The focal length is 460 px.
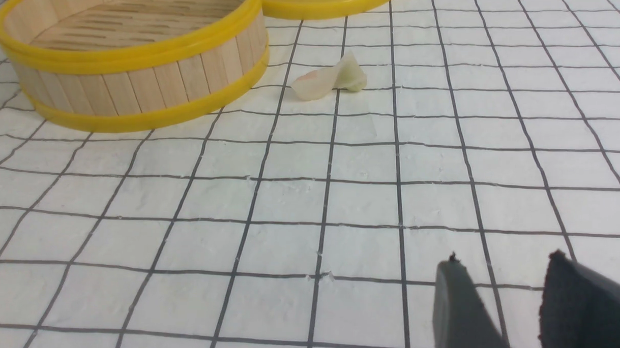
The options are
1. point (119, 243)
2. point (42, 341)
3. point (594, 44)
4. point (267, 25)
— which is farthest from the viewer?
point (267, 25)

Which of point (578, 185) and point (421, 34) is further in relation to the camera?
point (421, 34)

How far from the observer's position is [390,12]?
20.45 inches

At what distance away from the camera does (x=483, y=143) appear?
13.22 inches

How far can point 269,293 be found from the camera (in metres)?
0.249

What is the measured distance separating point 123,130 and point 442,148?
0.246 m

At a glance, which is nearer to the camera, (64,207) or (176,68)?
(64,207)

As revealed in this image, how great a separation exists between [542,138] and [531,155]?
2.4cm

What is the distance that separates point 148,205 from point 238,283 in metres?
0.093

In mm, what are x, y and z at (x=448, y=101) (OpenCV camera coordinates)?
(115, -60, 380)

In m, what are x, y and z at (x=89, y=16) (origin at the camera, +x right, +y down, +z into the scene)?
(-0.219, -0.157, 0.472)

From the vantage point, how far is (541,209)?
0.930ft

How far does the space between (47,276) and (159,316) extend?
3.02 inches

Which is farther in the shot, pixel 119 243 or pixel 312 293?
pixel 119 243

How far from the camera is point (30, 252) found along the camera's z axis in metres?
0.282

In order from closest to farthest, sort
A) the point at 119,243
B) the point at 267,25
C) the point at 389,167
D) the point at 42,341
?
the point at 42,341 < the point at 119,243 < the point at 389,167 < the point at 267,25

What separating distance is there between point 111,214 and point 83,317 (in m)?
0.076

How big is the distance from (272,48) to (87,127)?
194 mm

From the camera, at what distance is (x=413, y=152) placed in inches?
13.02

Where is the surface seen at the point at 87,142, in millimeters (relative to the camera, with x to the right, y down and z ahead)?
(-172, -24, 365)

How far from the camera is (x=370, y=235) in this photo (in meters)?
0.276

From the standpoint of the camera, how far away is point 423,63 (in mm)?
430

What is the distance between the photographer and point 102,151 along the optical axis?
0.353 metres
